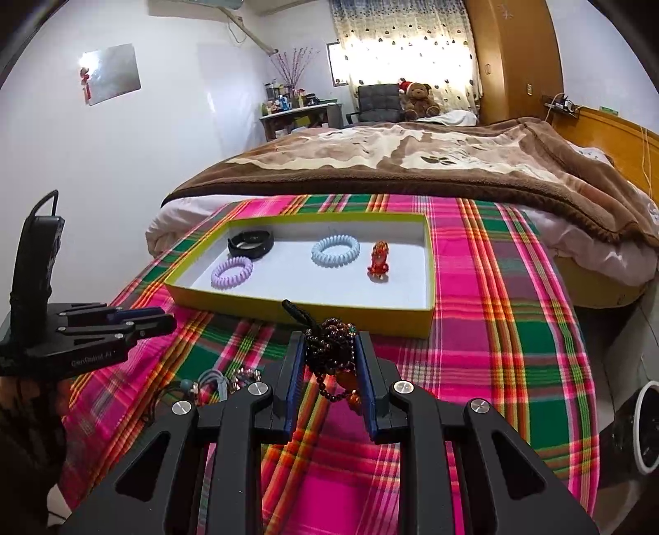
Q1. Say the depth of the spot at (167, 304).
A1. Approximately 267 millimeters.

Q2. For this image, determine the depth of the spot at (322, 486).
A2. Approximately 111 millimeters.

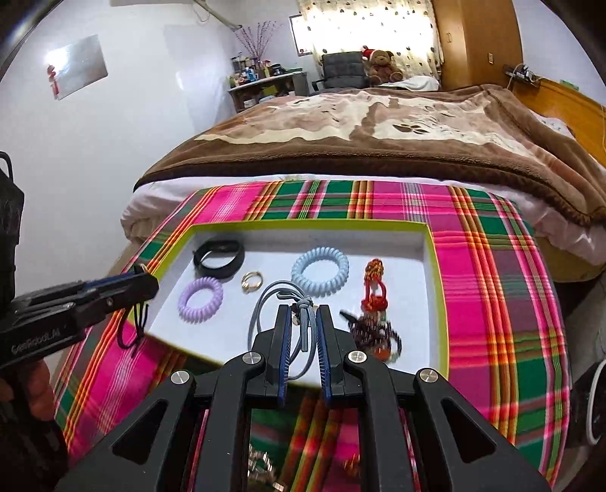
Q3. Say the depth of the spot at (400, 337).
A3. Approximately 160 millimeters.

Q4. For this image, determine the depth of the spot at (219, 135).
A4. Approximately 768 millimeters.

